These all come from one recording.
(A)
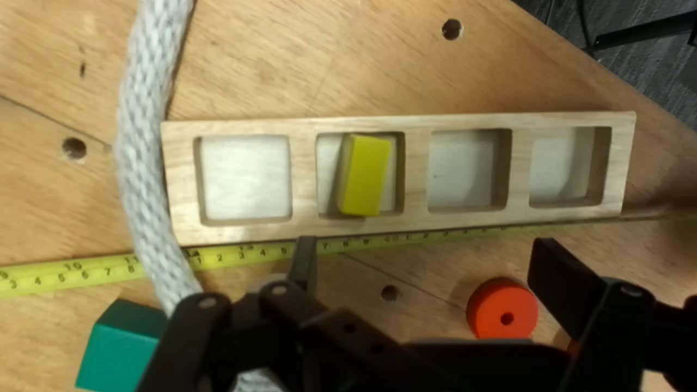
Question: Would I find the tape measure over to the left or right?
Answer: left

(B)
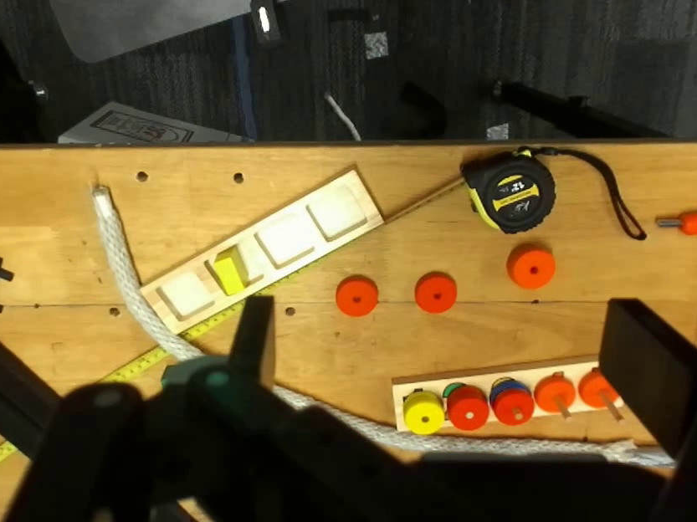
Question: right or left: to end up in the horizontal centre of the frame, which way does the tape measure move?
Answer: left

